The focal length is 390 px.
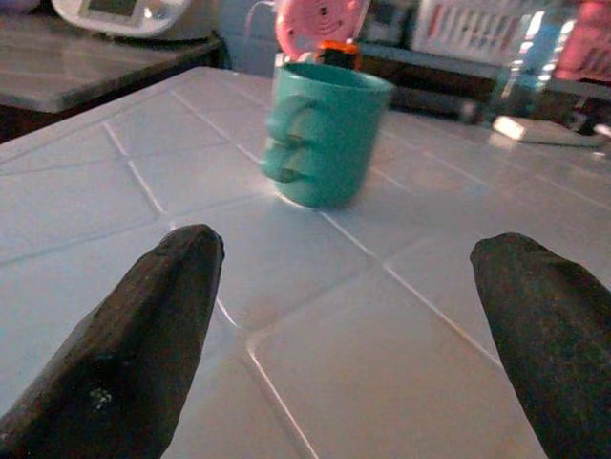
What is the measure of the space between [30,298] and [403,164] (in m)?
0.338

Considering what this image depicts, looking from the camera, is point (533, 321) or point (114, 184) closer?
point (533, 321)

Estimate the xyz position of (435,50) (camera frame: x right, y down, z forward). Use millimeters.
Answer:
(222, -293, 659)

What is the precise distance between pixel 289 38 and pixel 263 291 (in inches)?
21.25

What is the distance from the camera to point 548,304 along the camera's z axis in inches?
2.83

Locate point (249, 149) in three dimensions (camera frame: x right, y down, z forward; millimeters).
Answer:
(-54, -70, 373)

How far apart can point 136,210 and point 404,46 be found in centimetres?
60.5

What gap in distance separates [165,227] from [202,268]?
0.530ft

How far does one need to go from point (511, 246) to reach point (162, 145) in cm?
32.1

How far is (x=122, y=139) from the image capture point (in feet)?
1.137

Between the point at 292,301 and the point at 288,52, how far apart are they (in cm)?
54.7

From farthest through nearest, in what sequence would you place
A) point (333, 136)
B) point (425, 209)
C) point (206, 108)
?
point (206, 108) → point (425, 209) → point (333, 136)

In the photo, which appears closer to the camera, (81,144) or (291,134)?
(291,134)

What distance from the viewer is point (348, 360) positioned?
0.168 m

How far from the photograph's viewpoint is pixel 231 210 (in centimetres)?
26.5

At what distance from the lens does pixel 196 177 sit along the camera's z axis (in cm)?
30.3

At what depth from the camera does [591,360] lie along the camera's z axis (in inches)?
2.43

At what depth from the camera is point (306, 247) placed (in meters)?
0.242

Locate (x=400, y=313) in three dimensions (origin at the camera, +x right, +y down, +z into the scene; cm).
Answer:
(5.0, 4.7, 20.2)

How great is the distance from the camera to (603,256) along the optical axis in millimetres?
298

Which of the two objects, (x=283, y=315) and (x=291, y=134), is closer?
(x=283, y=315)

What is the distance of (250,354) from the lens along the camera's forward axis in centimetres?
16.3

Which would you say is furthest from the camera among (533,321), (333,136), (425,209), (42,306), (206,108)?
(206,108)
